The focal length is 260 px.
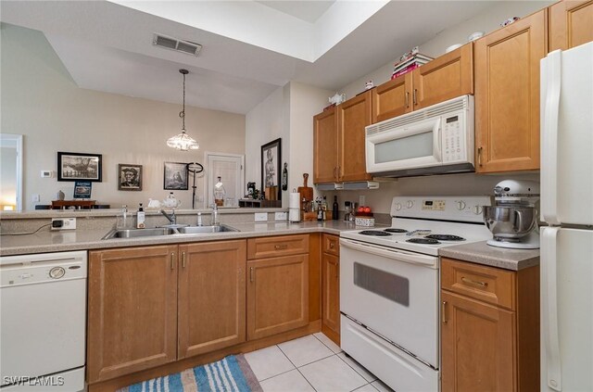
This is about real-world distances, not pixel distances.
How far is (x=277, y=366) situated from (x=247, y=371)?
202mm

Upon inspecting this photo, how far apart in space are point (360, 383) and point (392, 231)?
102 cm

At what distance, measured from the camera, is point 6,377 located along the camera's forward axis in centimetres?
127

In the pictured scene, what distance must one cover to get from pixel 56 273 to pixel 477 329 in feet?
6.83

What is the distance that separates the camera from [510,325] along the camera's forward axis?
1062mm

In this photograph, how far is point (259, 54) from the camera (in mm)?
2346

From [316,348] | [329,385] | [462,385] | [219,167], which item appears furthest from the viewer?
[219,167]

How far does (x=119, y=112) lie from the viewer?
4.24m

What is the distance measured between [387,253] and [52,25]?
2.86 m

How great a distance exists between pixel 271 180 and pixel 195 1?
7.18 ft

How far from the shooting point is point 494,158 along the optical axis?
143cm

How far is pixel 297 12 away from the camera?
234 centimetres

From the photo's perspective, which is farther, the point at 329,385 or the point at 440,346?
the point at 329,385

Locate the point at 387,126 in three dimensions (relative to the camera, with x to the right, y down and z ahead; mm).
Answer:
(695, -529, 1982)

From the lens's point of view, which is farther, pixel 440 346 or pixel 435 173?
pixel 435 173

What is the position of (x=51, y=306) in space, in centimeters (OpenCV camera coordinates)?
(-127, 57, 135)

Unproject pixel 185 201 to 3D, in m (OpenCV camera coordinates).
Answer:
(-2.01, 0.10, 4.73)

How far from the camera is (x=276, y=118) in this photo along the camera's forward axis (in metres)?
3.75

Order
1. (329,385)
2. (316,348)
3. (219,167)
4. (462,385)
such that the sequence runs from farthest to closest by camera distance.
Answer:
(219,167)
(316,348)
(329,385)
(462,385)

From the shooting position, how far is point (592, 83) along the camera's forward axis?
84cm

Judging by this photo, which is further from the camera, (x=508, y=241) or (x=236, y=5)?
(x=236, y=5)

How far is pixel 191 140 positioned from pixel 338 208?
233 cm

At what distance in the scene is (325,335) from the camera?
219cm
